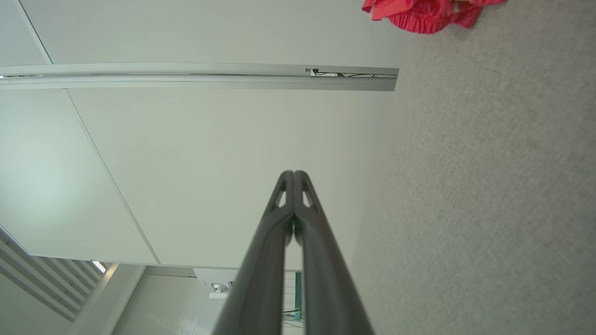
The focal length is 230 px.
Input: The spot at pixel (x=243, y=210) is it farther from camera than the garment near (x=427, y=13)? (yes/no)
Output: yes
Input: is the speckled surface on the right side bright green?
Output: no, that surface is grey.
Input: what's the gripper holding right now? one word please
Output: nothing
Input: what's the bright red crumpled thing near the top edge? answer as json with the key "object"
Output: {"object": "fabric"}
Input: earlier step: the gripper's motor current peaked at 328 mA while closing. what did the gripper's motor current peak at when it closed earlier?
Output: it peaked at 328 mA.
Input: How far does the spot at pixel (x=474, y=324) lie from the point of view of this shot (centimetres)? Round it.
Output: 18 centimeters
